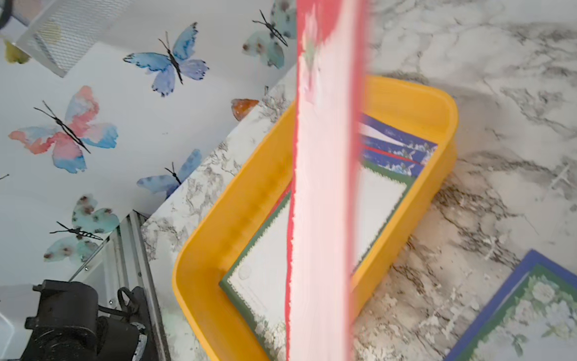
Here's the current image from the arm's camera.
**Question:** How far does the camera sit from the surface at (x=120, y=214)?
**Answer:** approx. 74 centimeters

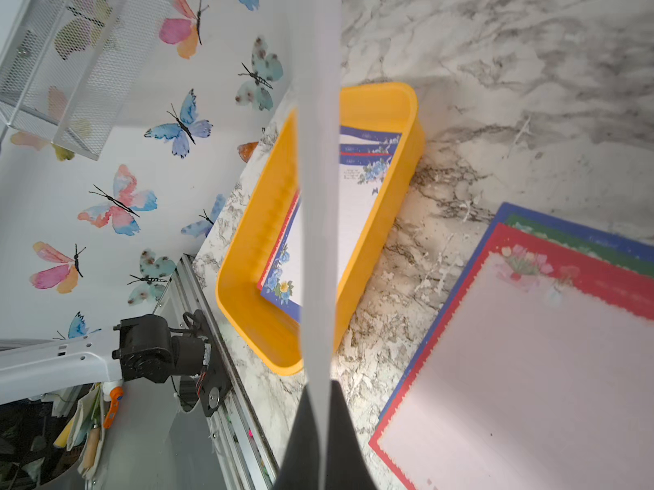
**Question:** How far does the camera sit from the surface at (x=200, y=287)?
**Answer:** approx. 62 centimeters

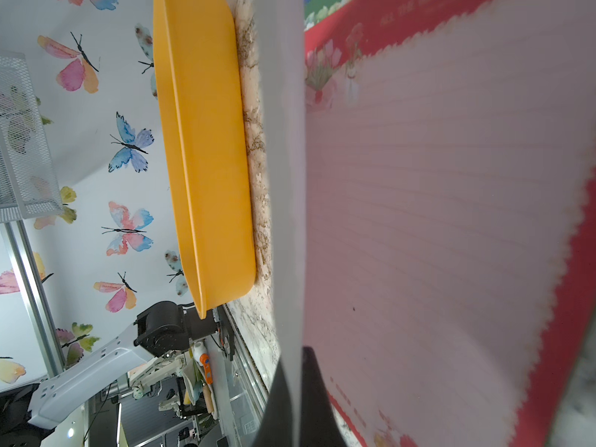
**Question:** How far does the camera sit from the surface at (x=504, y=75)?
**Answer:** approx. 8 centimeters

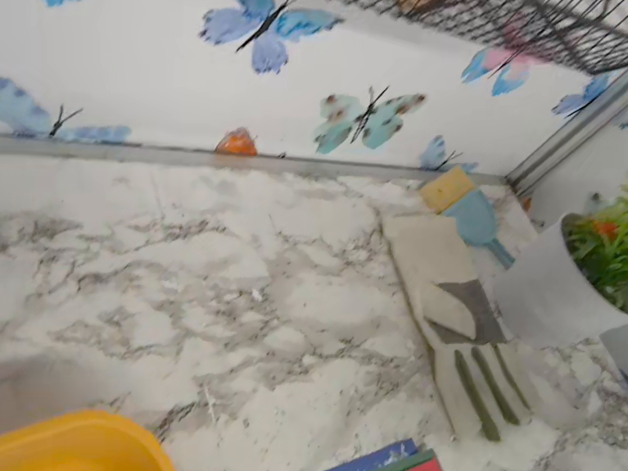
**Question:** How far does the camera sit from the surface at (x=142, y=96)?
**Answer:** approx. 50 centimeters

